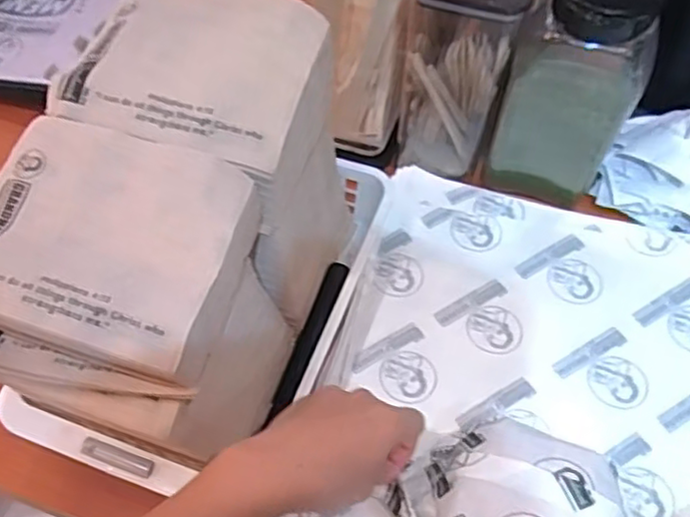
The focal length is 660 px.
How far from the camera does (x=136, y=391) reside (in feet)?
1.16

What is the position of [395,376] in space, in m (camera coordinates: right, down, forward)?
(0.037, 0.089, 0.486)

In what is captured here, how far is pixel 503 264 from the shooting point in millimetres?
547

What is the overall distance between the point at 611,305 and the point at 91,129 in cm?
39.4

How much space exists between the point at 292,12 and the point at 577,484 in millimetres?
337

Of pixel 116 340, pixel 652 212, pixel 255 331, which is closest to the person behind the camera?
pixel 116 340

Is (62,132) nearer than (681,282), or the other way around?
(62,132)

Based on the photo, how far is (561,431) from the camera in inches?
18.34

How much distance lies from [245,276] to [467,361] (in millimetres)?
191

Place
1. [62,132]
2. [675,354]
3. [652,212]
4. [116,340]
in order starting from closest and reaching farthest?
[116,340] → [62,132] → [675,354] → [652,212]

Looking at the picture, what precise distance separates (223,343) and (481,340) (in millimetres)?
212

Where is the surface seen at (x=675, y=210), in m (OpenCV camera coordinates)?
(0.264, -0.035, 0.568)

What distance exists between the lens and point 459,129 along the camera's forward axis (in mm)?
585

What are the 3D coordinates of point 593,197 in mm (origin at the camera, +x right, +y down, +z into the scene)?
(209, -48, 596)

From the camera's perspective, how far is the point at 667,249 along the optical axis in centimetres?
55.8

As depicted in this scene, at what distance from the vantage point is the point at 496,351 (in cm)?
50.0

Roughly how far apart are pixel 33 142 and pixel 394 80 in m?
0.29

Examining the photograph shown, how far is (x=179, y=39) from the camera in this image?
0.41m

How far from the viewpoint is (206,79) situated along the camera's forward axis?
39.9 cm

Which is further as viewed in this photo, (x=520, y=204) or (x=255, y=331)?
(x=520, y=204)

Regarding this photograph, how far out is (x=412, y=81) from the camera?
1.820 feet

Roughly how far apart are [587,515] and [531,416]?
0.10m

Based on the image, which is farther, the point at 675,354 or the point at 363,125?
the point at 363,125
